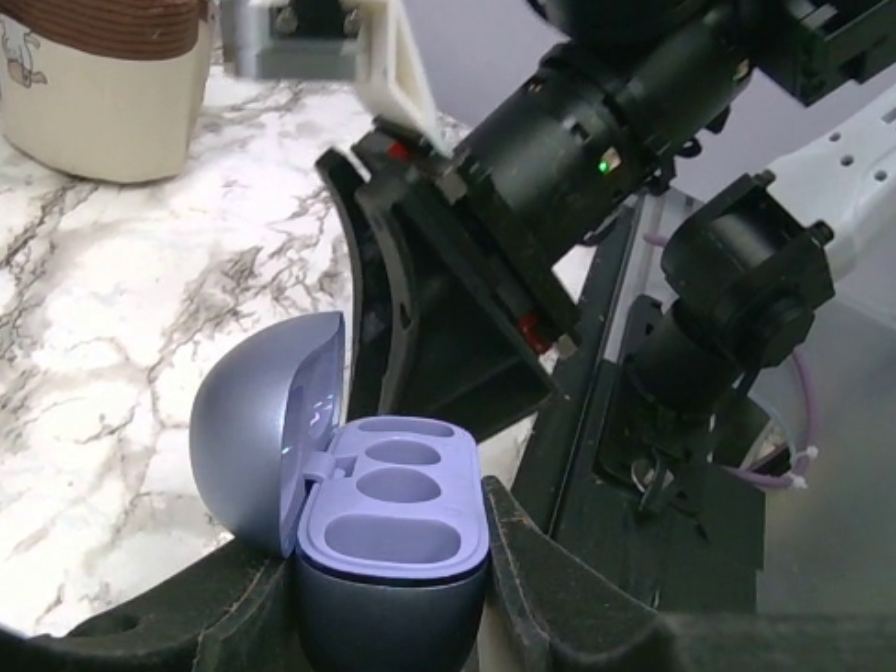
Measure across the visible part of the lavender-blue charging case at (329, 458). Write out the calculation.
Real size: about 5.3 cm
Edge pixels: (250, 338), (463, 660)
Size in the image = sqrt((463 - 250)^2 + (660 - 338)^2) = 386 px
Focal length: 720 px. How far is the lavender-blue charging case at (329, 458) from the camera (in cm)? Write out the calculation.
Distance from the camera = focal length * real size / size in the image = 720 * 5.3 / 386 = 9.9 cm
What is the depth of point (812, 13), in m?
0.225
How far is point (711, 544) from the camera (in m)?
0.420
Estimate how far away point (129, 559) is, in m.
0.306
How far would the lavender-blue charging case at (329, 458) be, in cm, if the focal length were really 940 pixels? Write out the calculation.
Distance from the camera = focal length * real size / size in the image = 940 * 5.3 / 386 = 12.9 cm
